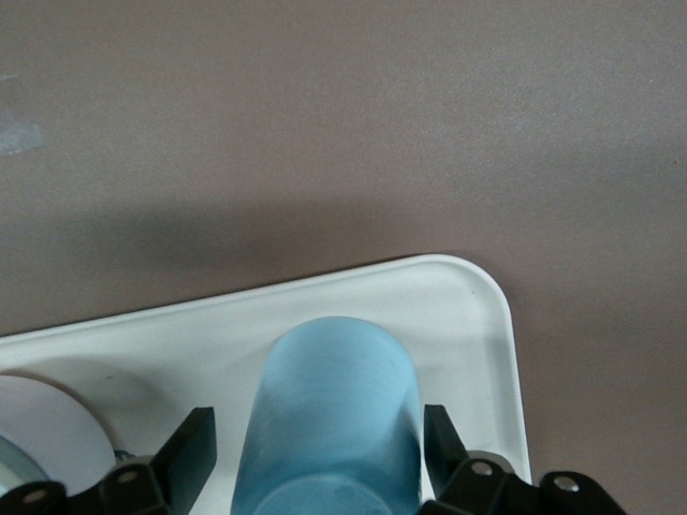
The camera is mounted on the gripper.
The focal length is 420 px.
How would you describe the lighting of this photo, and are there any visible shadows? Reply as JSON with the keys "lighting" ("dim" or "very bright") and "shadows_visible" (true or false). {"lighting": "dim", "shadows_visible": true}
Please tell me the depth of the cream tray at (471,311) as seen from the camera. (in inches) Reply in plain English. It's roughly 7.4 inches from the lens.
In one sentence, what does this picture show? A robot gripper's two black fingers are on either side of a light blue cup over a white tray on a brownish surface, with a round white object partly in view at the left.
